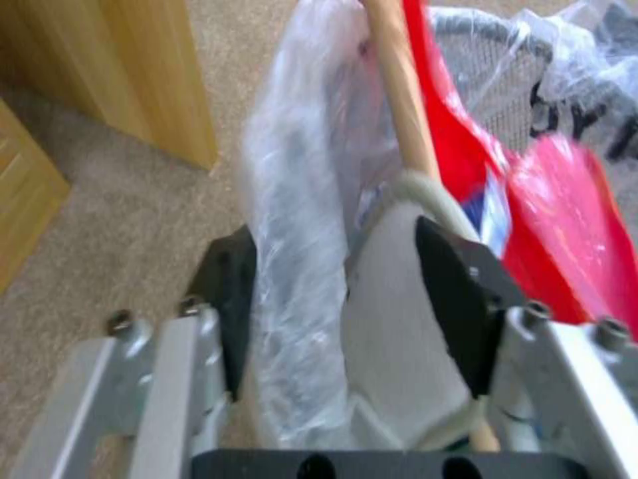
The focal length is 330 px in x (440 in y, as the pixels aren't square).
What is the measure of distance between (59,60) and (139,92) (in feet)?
0.34

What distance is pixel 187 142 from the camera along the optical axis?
15.66 inches

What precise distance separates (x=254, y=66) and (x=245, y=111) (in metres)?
0.07

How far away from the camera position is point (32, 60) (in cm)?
39.0

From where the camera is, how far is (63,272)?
37.2cm

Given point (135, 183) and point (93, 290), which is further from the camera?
point (135, 183)

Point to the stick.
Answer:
(403,99)

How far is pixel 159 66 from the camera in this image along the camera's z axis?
1.038 ft

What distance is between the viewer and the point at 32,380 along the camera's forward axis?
0.33 metres

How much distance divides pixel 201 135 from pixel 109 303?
0.582 ft

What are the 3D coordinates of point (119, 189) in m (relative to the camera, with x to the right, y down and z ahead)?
(-0.254, -0.050, 0.414)

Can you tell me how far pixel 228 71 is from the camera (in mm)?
484

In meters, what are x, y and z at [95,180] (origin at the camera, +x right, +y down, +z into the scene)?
(-0.286, -0.059, 0.415)

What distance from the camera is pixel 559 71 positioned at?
222mm

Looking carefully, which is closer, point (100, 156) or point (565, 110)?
point (565, 110)

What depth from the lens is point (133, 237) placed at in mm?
395

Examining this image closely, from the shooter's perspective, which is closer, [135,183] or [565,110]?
[565,110]

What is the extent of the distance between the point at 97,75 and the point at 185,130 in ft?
0.34
